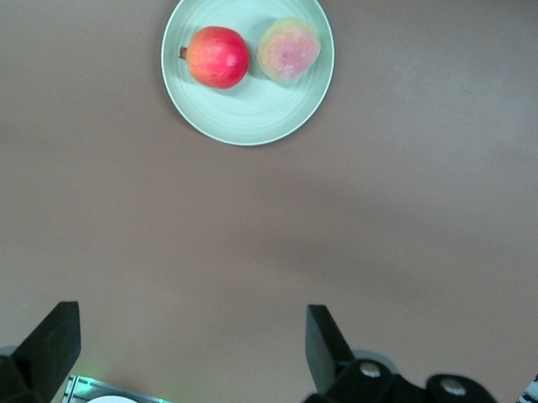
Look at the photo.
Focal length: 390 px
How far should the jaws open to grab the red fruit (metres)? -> That'd be about 0.078 m.
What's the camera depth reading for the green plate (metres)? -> Depth: 0.543 m.
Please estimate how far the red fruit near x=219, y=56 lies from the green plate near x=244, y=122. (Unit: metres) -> ~0.121 m
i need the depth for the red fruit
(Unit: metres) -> The depth is 0.446 m.
